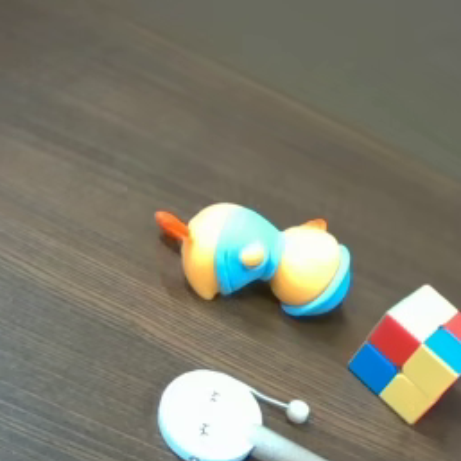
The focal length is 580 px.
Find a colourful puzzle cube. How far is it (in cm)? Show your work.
Pixel: (427, 343)
Edges: (378, 393), (456, 309)
Apparent size = sqrt((456 - 378)^2 + (393 - 309)^2) = 115 px
Real size: about 6.7 cm
Depth = focal length * real size / apparent size = 580 * 6.7 / 115 = 33.8 cm
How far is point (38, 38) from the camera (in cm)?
50.8
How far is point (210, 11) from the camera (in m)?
0.585
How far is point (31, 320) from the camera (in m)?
0.294
